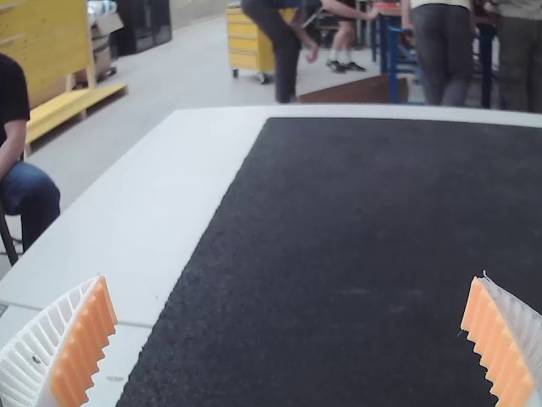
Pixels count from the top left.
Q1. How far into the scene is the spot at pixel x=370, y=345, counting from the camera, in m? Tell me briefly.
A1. The depth of the spot at pixel x=370, y=345 is 0.371 m.

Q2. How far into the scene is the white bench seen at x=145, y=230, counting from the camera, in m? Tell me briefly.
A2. The depth of the white bench seen at x=145, y=230 is 0.601 m.

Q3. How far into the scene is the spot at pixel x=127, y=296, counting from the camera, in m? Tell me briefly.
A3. The depth of the spot at pixel x=127, y=296 is 0.473 m.

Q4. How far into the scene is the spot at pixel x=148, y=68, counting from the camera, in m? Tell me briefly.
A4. The depth of the spot at pixel x=148, y=68 is 6.439 m.

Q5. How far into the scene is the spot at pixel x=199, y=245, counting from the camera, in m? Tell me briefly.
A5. The depth of the spot at pixel x=199, y=245 is 0.529 m.

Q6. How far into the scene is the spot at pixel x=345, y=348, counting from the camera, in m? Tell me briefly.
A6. The depth of the spot at pixel x=345, y=348 is 0.370 m.

